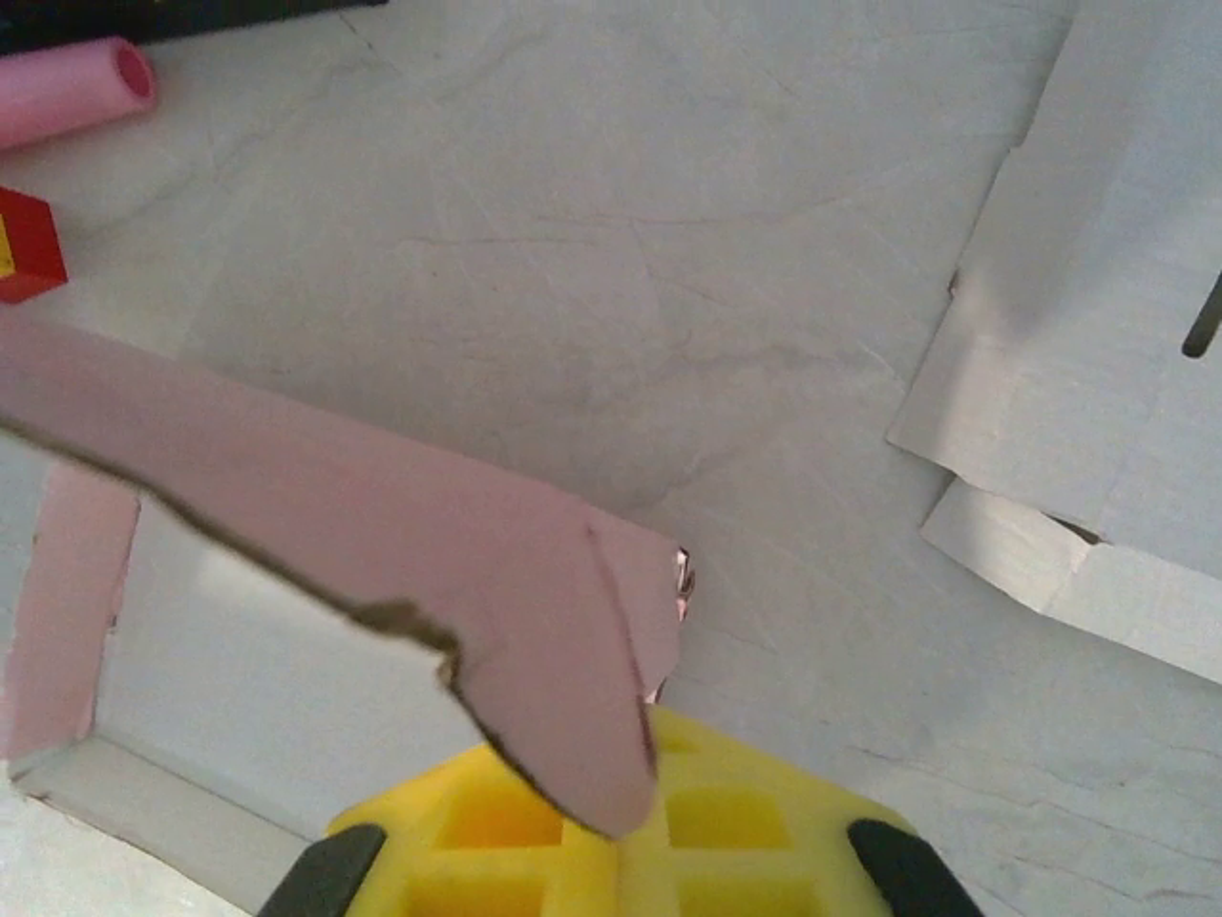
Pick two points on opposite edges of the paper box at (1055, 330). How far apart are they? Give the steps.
Real size ≈ 13.8 cm
Endpoints: (1055, 67), (1055, 616)
Size in pixels = 616 - 67 = 549 px
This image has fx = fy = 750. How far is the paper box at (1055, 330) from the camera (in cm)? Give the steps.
Distance from the camera = focal length × real size / size in pixels = 750 × 13.8 / 549 = 18.9 cm
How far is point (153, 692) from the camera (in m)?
0.272
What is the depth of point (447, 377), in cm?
23.8
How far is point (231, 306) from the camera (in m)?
0.257
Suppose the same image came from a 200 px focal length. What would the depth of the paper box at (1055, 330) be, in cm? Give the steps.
Distance from the camera = focal length × real size / size in pixels = 200 × 13.8 / 549 = 5.0 cm
